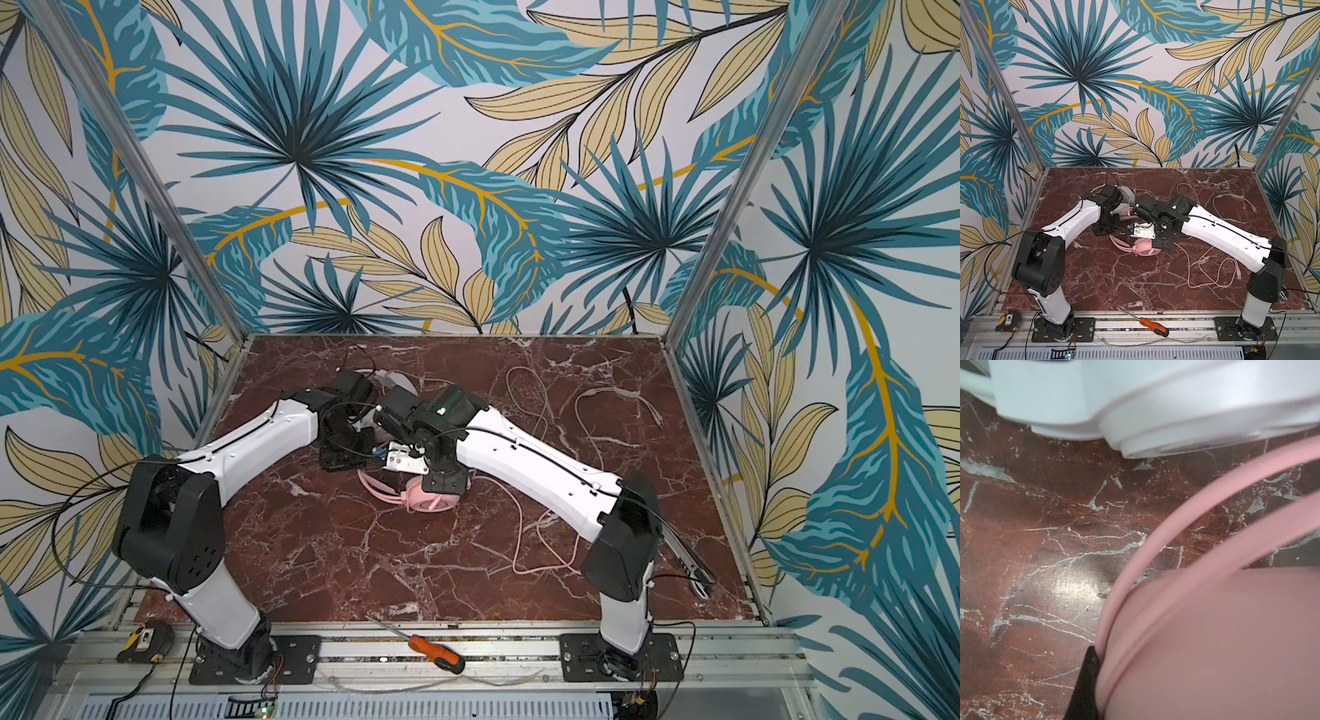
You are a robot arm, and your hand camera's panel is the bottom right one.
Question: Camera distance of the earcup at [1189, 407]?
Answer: 2.3 in.

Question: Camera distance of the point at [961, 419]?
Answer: 4.0 in.

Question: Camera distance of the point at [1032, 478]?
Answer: 4.8 in.

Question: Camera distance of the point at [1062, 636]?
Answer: 6.4 in.

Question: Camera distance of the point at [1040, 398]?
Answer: 2.6 in.

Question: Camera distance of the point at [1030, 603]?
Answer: 5.7 in.

